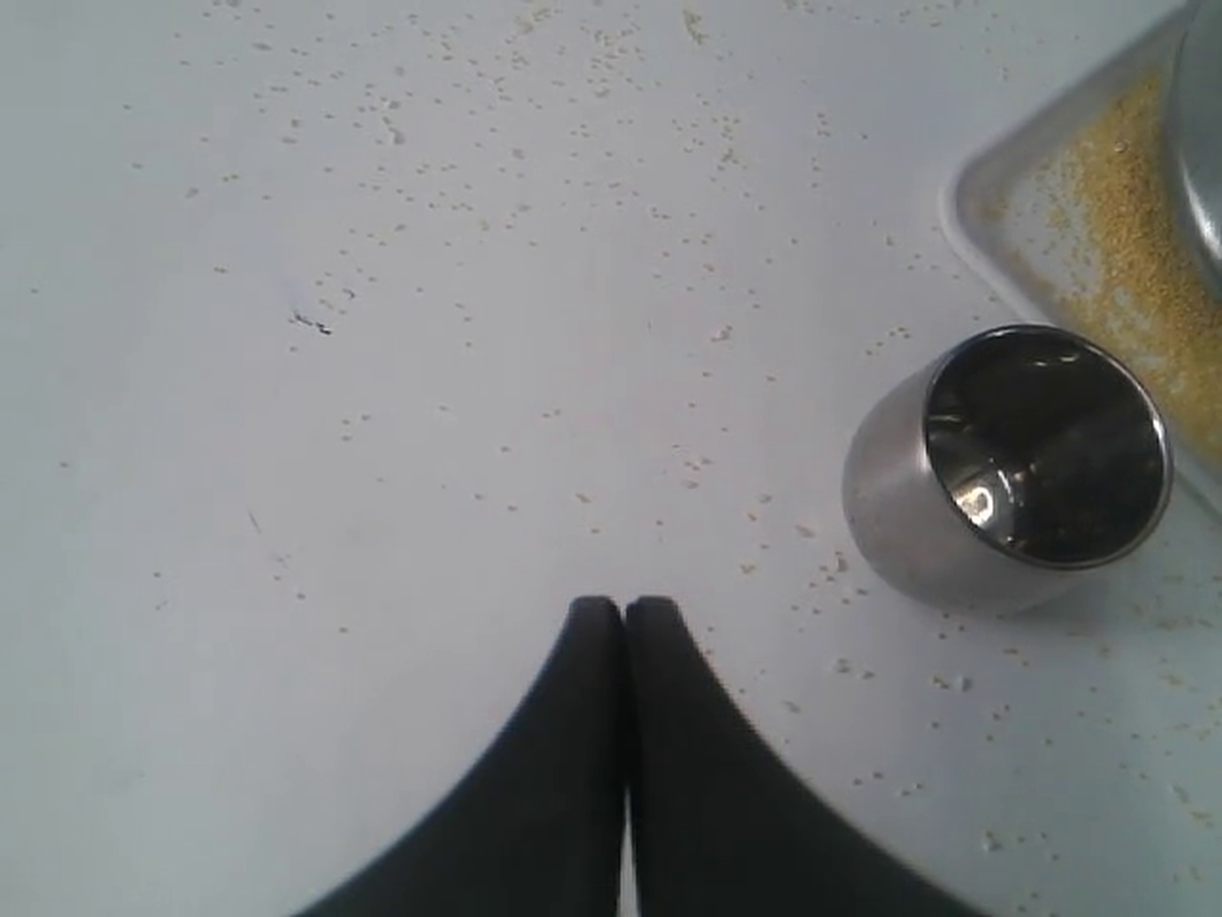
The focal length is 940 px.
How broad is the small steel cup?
3.7 inches

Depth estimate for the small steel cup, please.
12.2 inches

